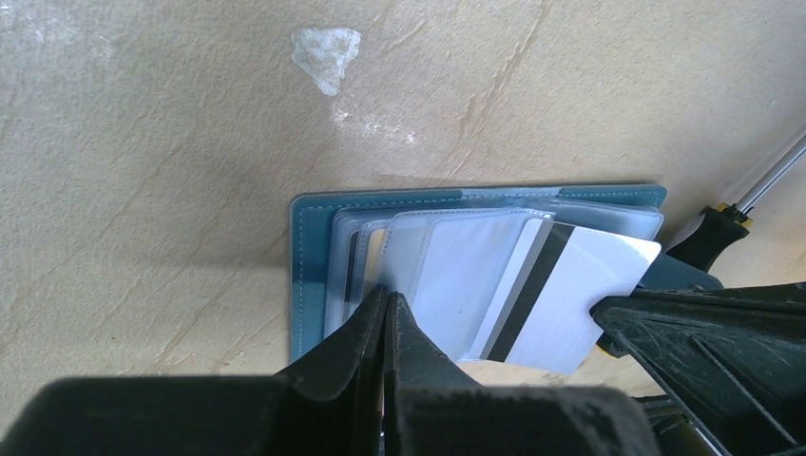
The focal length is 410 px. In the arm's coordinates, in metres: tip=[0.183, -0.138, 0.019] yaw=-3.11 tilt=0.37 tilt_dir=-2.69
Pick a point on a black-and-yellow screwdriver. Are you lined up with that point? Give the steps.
Black-and-yellow screwdriver: pixel (723, 227)
Where the gripper would land: (375, 271)
Error right in the picture ≈ 0.178 m
Error up in the picture ≈ -0.015 m (measured parallel to the ground, though from here the point appears above the landing spot)
Picture right, in the arm's axes = (cos(yaw), sin(yaw)) = (cos(-3.11), sin(-3.11)) = (-1.000, -0.032)
Picture up, in the arm's axes = (-sin(yaw), cos(yaw)) = (0.032, -1.000)
Move = error right × picture right + error up × picture up = 0.178 × (-1.000, -0.032) + (-0.015) × (0.032, -1.000) = (-0.178, 0.009) m
Goal = tip + move = (0.183, -0.138) + (-0.178, 0.009) = (0.005, -0.129) m
Distance to move = √((-0.178)² + 0.009²) = 0.178 m
Lined up (within 0.02 m)? 0.178 ≥ 0.02, so no
